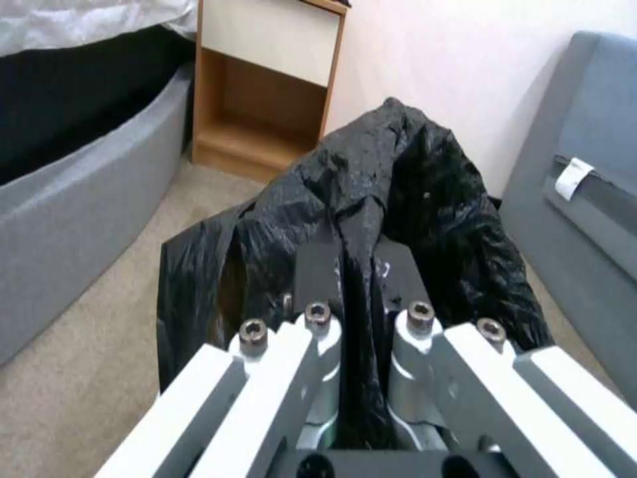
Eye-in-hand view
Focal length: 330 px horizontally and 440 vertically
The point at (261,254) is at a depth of 5in.
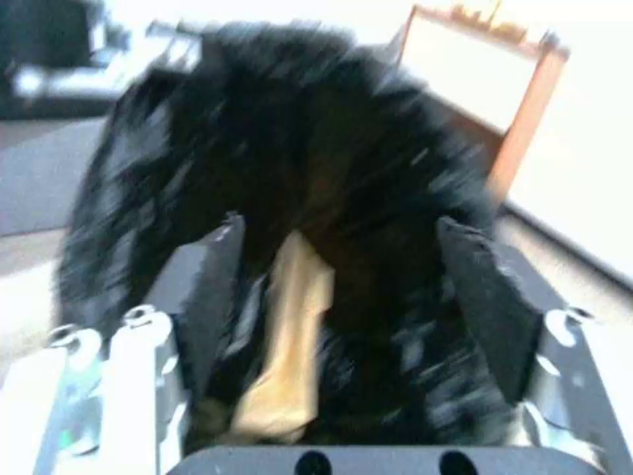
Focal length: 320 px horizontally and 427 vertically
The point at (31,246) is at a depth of 23in.
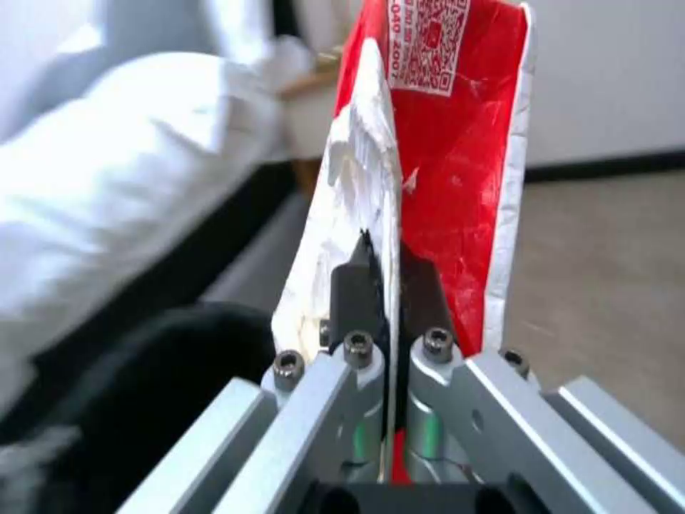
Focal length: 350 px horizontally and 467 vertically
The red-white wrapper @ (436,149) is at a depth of 6in.
